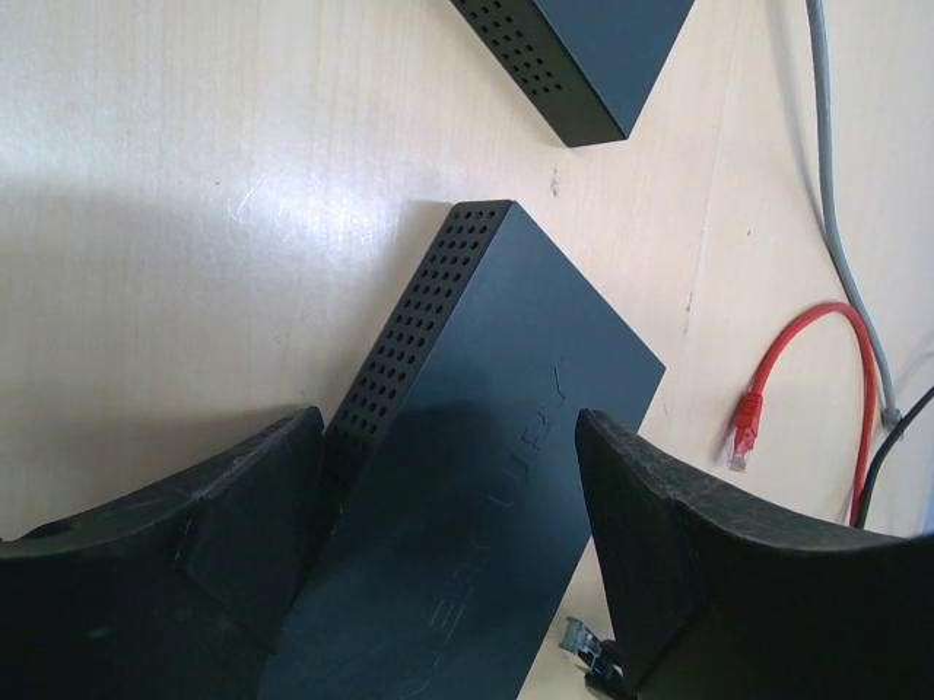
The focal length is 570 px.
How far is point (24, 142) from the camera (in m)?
0.10
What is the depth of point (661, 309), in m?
0.24
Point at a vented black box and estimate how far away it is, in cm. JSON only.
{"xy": [429, 601], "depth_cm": 15.1}
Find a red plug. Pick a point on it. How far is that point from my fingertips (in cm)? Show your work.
Where the fingertips would meet: at (448, 420), depth: about 14.9 cm
Red plug: at (747, 414), depth: about 29.7 cm
Ahead = object depth - fingertip depth = 29.7 - 14.9 = 14.8 cm
Right of the fingertips: about 15.1 cm
Down from the fingertips: about 1.3 cm
Straight-line distance = sqrt(ahead^2 + right^2 + down^2) = sqrt(14.8^2 + 15.1^2 + 1.3^2) = 21.2 cm
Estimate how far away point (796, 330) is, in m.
0.33
